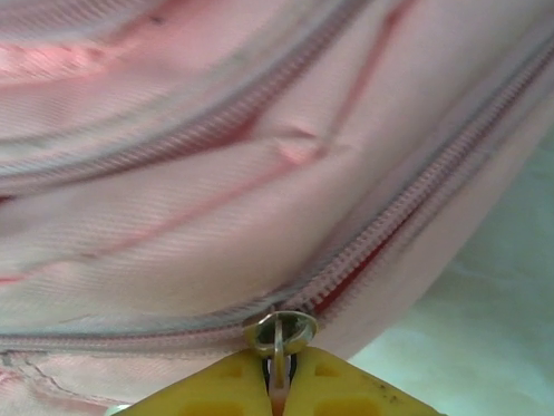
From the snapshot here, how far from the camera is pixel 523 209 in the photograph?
0.164m

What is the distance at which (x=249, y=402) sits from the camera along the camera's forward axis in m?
0.071

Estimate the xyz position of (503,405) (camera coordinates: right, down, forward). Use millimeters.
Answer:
(81, 71, 156)

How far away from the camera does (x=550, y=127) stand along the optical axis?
0.533 ft

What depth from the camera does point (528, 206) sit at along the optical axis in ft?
0.536

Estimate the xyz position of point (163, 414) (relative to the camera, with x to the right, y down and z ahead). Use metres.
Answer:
(-0.017, 0.031, 0.066)

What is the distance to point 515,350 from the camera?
0.157 meters

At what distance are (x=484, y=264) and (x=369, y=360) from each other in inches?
2.22

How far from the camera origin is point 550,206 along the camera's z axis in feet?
0.531

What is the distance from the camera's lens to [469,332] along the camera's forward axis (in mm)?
161

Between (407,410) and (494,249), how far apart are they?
11.6 centimetres

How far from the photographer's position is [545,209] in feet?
0.531

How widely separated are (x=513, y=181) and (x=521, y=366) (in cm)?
6.8

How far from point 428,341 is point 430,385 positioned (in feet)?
0.052

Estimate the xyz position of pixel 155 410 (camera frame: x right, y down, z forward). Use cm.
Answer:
(-1.9, 3.1, 6.7)

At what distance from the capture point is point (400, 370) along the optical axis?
164mm
